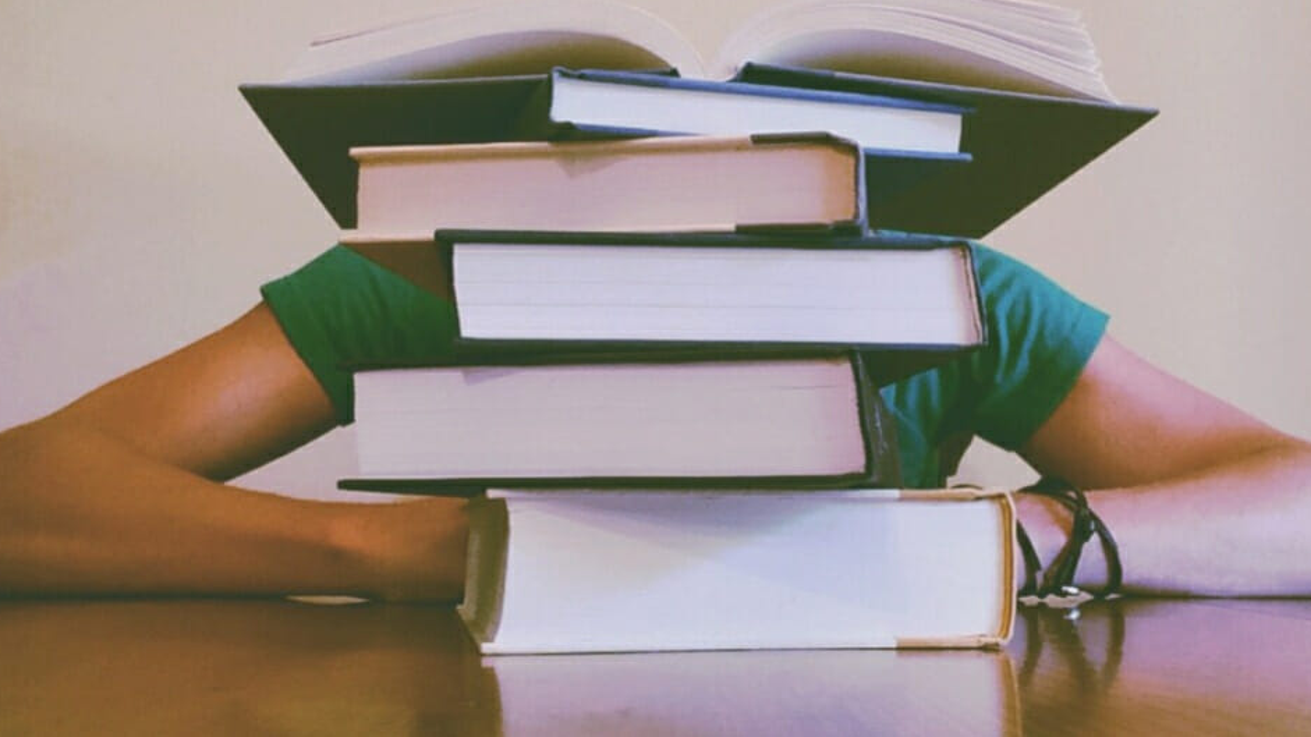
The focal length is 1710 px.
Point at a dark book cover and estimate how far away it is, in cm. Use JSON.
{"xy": [895, 179], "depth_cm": 62.0}
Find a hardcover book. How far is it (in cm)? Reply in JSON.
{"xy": [769, 64], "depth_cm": 60.0}
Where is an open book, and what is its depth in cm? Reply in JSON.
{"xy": [766, 38], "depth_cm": 59.8}
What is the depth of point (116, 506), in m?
0.833
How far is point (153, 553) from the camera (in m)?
0.807
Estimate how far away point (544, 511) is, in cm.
56.4
